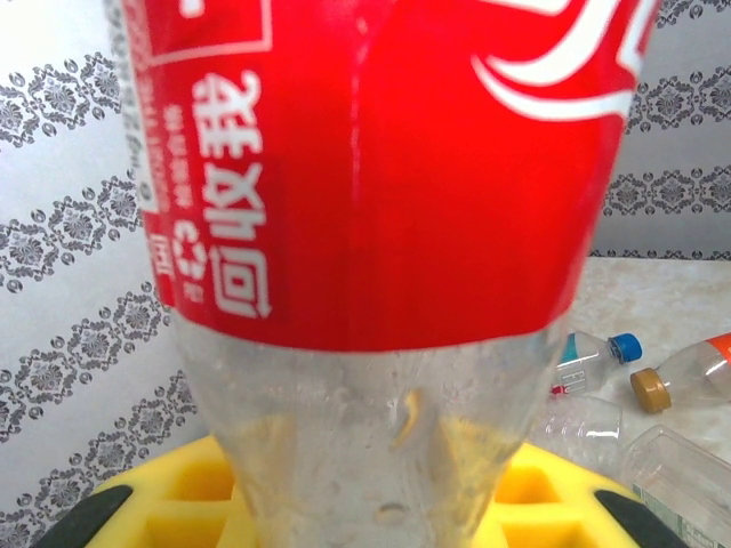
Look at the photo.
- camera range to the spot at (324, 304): 5.0 cm
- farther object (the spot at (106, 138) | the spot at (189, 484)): the spot at (106, 138)
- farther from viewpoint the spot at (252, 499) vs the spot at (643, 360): the spot at (643, 360)
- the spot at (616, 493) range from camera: 6.3 cm
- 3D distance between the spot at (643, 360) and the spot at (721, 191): 30.9 cm
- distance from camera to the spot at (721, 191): 62.4 cm
